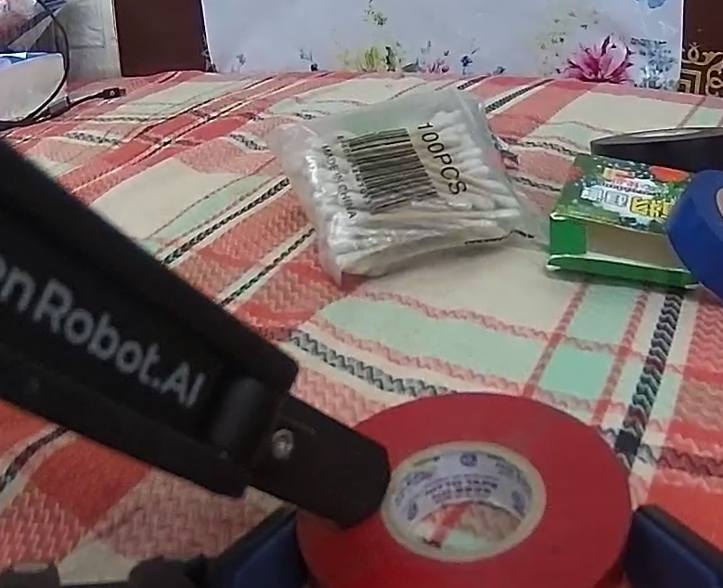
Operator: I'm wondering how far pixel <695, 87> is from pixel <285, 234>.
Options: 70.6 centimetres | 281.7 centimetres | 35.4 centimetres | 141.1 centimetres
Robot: 35.4 centimetres
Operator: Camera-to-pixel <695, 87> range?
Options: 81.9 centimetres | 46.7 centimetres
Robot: 46.7 centimetres
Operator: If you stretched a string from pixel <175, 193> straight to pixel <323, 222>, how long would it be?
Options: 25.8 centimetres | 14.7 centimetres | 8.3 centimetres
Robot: 14.7 centimetres
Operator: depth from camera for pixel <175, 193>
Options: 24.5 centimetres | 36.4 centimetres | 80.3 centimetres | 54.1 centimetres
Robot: 36.4 centimetres
